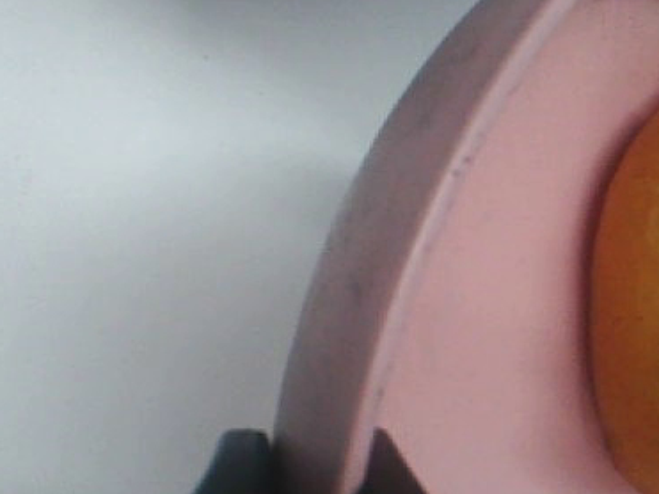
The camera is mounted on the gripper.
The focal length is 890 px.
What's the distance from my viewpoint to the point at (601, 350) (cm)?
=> ~16.1 centimetres.
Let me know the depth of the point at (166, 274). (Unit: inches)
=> ~10.0 inches.
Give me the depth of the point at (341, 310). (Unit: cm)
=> ~10.3 centimetres.
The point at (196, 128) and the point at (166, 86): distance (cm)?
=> ~1.5 centimetres.
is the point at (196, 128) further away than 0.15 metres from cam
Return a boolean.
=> True
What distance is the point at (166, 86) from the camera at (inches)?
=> ~9.9 inches.
